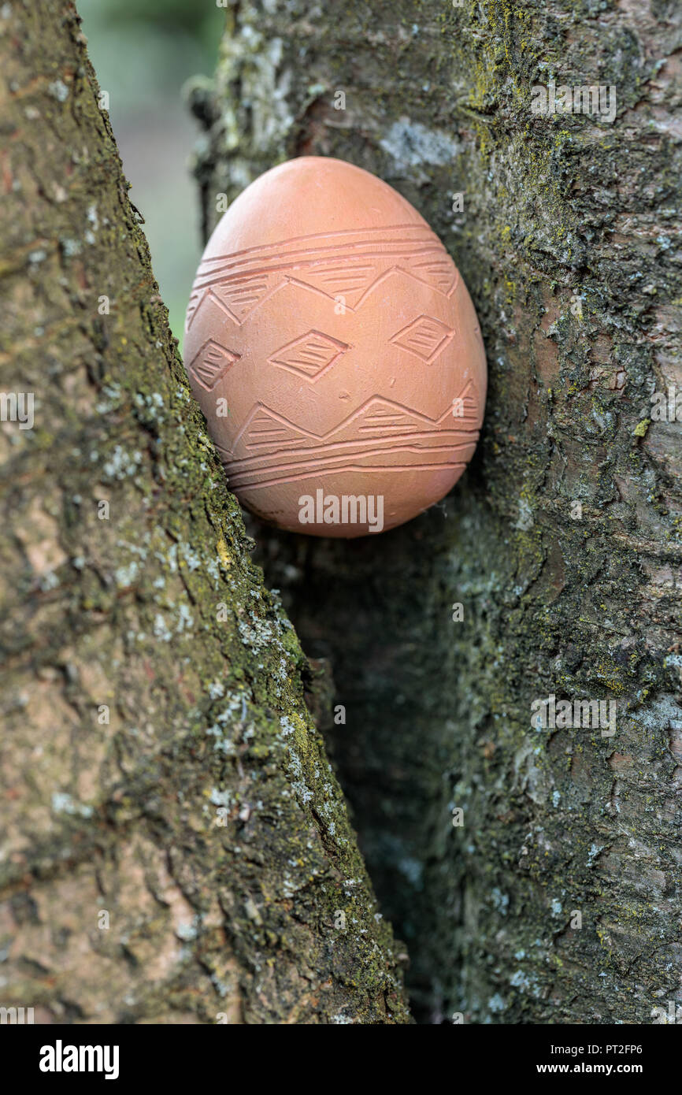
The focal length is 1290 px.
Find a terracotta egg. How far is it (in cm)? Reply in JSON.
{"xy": [335, 350], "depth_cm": 21.3}
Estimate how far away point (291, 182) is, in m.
0.222
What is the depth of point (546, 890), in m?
0.235
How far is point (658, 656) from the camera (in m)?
0.218
